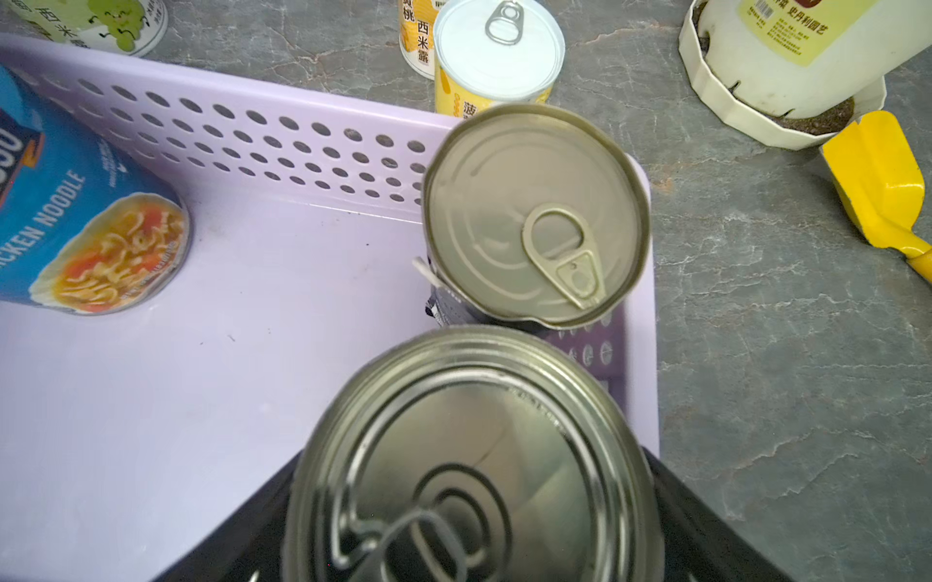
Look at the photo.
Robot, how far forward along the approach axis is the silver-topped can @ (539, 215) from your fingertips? 3.8 centimetres
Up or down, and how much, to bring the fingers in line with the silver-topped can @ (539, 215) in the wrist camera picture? 6.0 centimetres up
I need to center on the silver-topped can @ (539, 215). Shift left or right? Right
